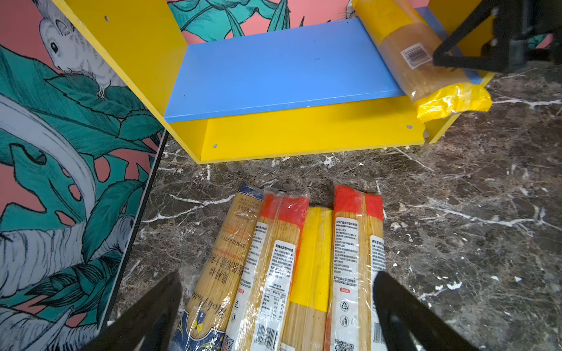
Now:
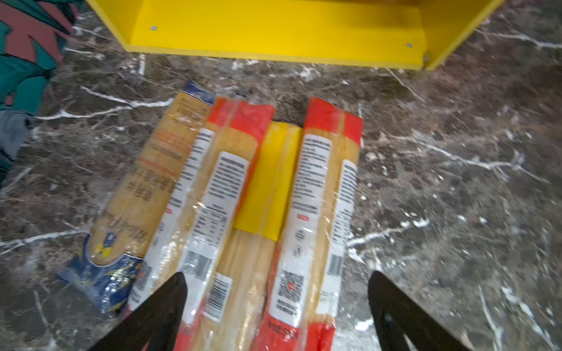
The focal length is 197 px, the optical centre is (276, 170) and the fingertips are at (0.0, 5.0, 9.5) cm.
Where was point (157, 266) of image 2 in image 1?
[237, 339]
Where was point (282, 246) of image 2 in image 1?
[332, 317]
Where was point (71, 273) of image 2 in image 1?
[176, 346]
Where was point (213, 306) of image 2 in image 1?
out of view
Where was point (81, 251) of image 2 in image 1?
[181, 328]
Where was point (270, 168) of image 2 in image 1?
[311, 247]
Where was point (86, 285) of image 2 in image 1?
out of view
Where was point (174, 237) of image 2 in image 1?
[247, 313]
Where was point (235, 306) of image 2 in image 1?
out of view
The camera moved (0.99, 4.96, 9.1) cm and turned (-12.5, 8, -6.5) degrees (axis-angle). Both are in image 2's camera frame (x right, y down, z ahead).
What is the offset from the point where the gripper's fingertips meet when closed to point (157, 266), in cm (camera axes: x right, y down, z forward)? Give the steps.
In image 1: (237, 339)
Lens distortion: small
Corrected for the turn = (237, 339) rotated by (12.5, -8, 6.5) degrees = (200, 274)
Disparity in x = 200 - 157 = 43 px
Pixels from centre = 200 - 276 = -76 px
Depth = (focal length · move right - pixels from centre · move ahead) / disparity = (197 · 0.99 - (-76) · 9.1) / 43 = (195.03 - (-691.6)) / 43 = 886.63 / 43 = 20.6 cm
Right of the camera ≈ -12.4 cm
Down from the camera ≈ 9.5 cm
Offset = (right, down, depth) - fingertips = (-12.4, 9.5, 20.6) - (0.0, 5.0, 9.5) = (-12.4, 4.5, 11.1) cm
Between the fingers? no
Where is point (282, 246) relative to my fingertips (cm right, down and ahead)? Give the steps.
In image 1: (332, 317)
Lens distortion: small, but non-square pixels can throw off triangulation
Depth ≈ 20.8 cm
Right of the camera ≈ 0.7 cm
Down from the camera ≈ 7.5 cm
Offset = (right, down, depth) - fingertips = (0.7, 7.5, 20.8) - (0.0, 5.0, 9.5) = (0.7, 2.5, 11.3) cm
Between the fingers? no
